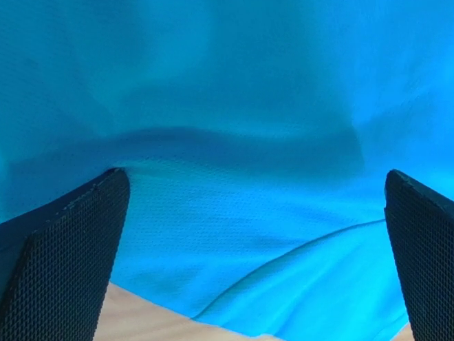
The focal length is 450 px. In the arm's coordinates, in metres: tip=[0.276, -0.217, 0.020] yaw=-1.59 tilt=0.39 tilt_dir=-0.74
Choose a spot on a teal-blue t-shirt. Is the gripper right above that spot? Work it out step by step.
Teal-blue t-shirt: at (258, 35)
Where the gripper would land: (248, 162)
Gap right in the picture ≈ 0.004 m
Gap up in the picture ≈ 0.045 m
Picture right, in the arm's axes = (cos(yaw), sin(yaw)) = (cos(-1.59), sin(-1.59)) = (-0.019, -1.000)
Picture up, in the arm's axes = (-sin(yaw), cos(yaw)) = (1.000, -0.019)
Move = gap right · picture right + gap up · picture up = 0.004 · (-0.019, -1.000) + 0.045 · (1.000, -0.019) = (0.045, -0.005) m
Goal = tip + move = (0.276, -0.217) + (0.045, -0.005) = (0.321, -0.222) m
Distance to move = √(0.045² + (-0.005)²) = 0.045 m
Lined up (within 0.02 m)? 0.045 ≥ 0.02, so no
